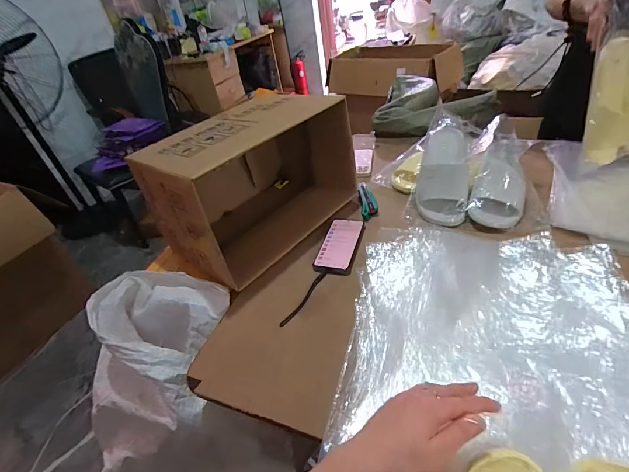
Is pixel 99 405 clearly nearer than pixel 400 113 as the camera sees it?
Yes

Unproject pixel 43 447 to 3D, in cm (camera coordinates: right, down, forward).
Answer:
(-92.1, 71.7, 114.3)

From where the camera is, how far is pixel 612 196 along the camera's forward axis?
2.464 ft

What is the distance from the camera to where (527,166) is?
87.7cm

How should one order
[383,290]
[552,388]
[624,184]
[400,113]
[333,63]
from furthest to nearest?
1. [333,63]
2. [400,113]
3. [624,184]
4. [383,290]
5. [552,388]

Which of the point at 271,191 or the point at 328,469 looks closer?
the point at 328,469

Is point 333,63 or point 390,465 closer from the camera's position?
point 390,465

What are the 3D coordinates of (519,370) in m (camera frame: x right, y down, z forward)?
(0.263, 0.173, 0.432)

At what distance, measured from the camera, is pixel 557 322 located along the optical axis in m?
0.461

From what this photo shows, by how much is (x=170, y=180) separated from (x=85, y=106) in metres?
2.143

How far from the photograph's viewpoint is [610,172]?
0.823m

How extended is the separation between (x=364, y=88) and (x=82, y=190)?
1.980m

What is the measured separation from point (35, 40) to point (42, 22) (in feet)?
1.110

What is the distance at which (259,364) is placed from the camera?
540 mm

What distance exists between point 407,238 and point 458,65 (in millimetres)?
2405

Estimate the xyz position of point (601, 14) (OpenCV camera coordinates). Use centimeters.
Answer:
(59.7, -46.1, 70.1)

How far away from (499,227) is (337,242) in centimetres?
34.4

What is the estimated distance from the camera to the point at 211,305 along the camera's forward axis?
0.652 meters

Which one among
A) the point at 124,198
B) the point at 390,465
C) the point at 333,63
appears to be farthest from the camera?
the point at 333,63

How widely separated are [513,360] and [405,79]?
1383 millimetres

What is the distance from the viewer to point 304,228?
0.827m

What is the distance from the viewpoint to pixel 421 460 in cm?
30.7

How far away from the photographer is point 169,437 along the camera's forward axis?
0.699m
